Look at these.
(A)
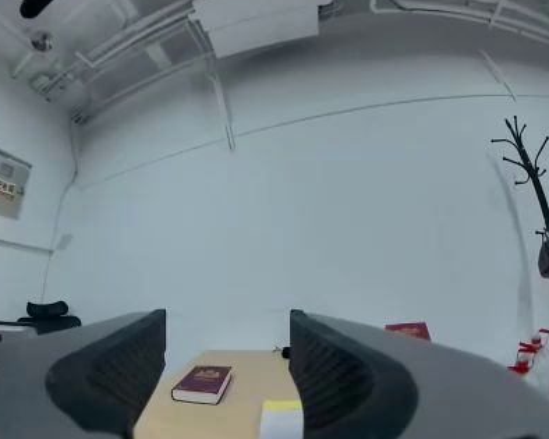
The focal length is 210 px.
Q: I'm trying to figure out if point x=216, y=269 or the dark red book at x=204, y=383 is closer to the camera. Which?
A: the dark red book at x=204, y=383
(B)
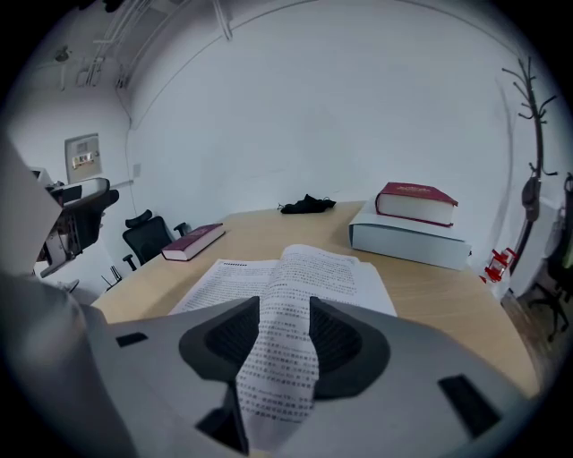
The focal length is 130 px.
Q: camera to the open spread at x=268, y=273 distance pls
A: 0.25 metres
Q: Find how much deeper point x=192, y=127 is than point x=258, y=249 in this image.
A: 0.36 metres
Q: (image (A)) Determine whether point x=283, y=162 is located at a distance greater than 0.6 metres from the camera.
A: yes
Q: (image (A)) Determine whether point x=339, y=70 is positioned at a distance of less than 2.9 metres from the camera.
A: yes
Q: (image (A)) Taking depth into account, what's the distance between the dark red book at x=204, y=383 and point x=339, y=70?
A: 2.08 metres
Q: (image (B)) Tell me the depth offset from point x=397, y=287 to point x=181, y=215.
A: 0.95 metres
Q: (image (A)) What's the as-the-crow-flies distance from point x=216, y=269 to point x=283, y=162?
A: 0.78 metres
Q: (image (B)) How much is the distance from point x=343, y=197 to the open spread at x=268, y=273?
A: 0.59 metres
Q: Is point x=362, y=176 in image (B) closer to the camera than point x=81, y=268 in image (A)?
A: yes
